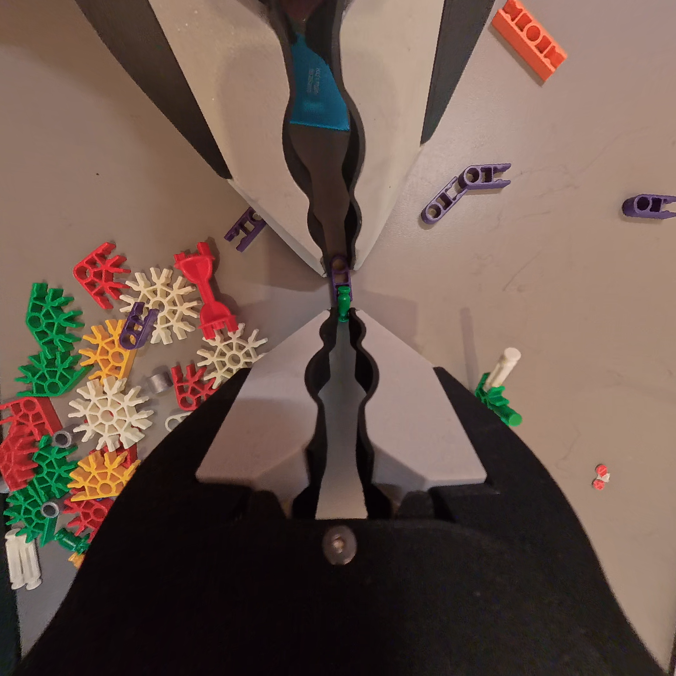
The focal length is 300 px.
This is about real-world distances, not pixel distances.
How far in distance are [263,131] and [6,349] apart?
17.9 cm

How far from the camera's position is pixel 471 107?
0.145 metres

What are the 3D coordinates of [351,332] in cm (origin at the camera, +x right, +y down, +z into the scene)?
(0.6, -0.2, 13.0)

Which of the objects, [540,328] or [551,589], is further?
[540,328]

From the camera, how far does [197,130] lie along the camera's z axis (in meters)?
0.083

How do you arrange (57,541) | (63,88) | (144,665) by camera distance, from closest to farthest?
(144,665), (63,88), (57,541)

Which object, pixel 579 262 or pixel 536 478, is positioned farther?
pixel 579 262

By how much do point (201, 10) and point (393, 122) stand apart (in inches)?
2.04

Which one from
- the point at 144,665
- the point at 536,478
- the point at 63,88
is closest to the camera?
the point at 144,665

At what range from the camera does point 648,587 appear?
17.9cm

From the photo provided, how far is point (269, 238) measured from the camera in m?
0.152

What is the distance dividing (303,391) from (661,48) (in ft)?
0.767

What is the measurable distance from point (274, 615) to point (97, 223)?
7.14 inches

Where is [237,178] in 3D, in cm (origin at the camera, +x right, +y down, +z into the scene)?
(-3.2, -5.1, 9.5)

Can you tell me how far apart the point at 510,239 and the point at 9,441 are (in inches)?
10.94

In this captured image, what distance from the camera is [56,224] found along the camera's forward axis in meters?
0.149

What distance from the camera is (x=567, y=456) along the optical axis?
0.168m

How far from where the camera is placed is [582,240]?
153mm

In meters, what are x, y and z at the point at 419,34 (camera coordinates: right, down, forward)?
(0.020, -0.074, 0.072)

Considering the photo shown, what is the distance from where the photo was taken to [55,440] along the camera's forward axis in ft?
0.505

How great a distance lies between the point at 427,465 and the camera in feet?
0.216

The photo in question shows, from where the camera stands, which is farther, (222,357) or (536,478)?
(222,357)

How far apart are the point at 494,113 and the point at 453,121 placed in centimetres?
2.0
